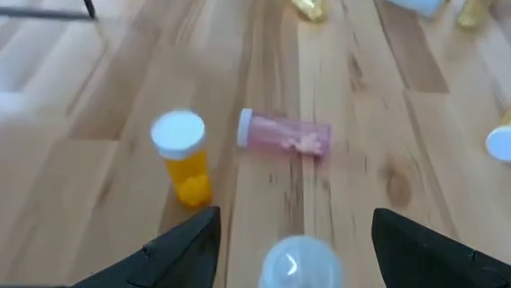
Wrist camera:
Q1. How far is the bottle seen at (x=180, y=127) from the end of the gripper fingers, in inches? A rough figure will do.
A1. 3 inches.

